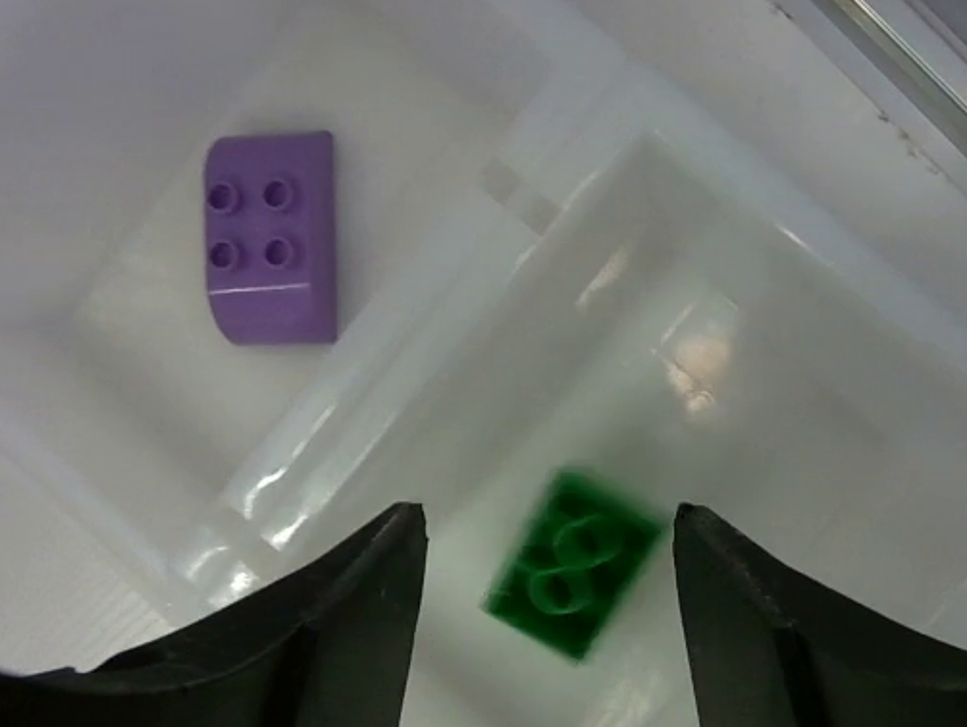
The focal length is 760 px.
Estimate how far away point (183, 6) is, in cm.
23.1
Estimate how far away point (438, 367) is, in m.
0.151
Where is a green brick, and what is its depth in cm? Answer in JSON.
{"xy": [588, 542], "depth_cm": 19.8}
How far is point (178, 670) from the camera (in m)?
0.070
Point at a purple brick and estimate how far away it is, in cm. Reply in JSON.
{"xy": [268, 195], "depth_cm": 21.4}
